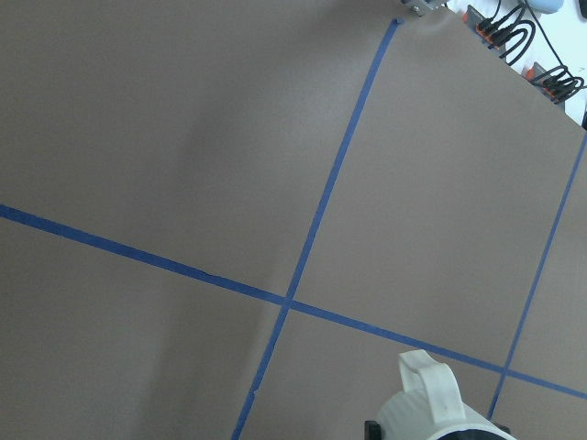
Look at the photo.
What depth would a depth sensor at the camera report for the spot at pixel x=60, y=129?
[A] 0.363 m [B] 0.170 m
[A] 0.363 m
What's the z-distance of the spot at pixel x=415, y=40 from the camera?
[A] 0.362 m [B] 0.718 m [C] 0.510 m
[C] 0.510 m
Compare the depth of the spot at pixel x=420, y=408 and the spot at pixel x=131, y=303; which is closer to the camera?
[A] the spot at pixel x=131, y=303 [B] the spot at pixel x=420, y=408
[B] the spot at pixel x=420, y=408
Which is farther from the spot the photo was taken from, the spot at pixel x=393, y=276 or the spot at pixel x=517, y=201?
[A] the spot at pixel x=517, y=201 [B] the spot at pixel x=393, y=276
[A] the spot at pixel x=517, y=201
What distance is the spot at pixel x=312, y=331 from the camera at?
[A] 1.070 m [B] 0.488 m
[B] 0.488 m
